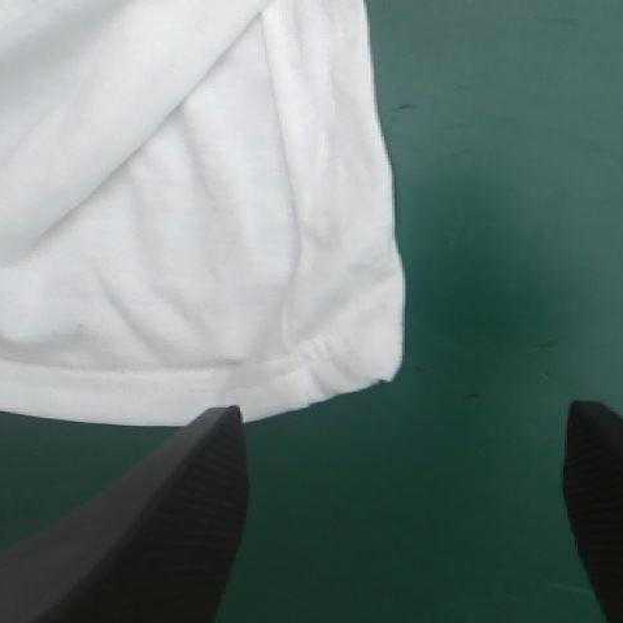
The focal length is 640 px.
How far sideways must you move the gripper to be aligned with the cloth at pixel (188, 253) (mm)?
Just about 71 mm to the left.
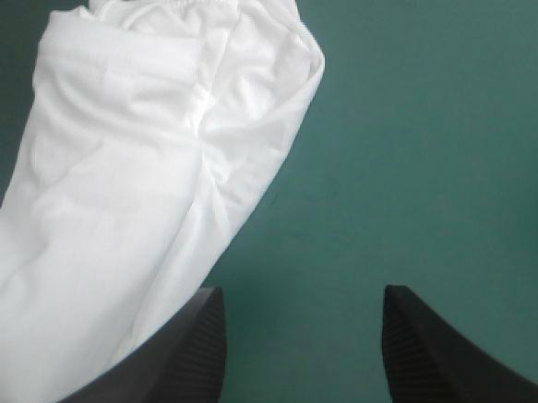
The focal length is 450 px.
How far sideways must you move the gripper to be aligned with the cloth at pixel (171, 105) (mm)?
Just about 74 mm to the left.
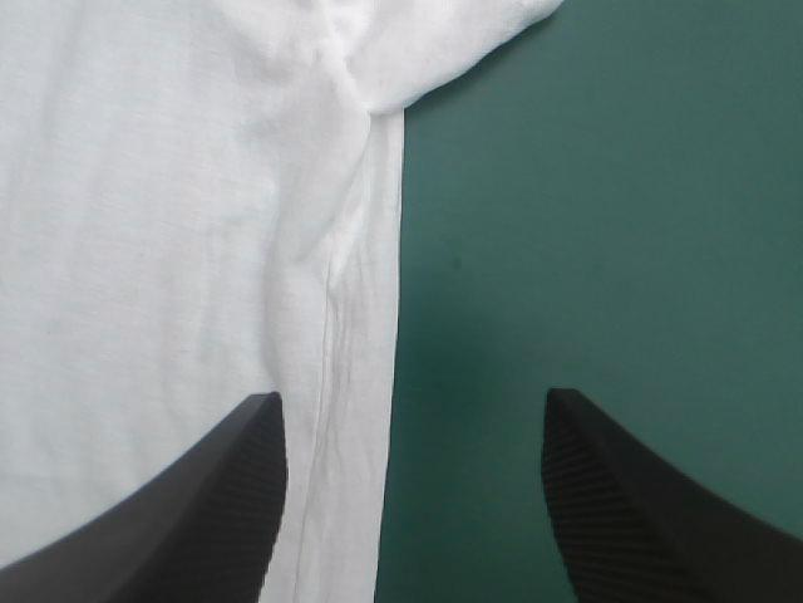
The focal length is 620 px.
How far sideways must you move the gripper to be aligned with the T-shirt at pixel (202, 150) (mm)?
Just about 81 mm to the left.
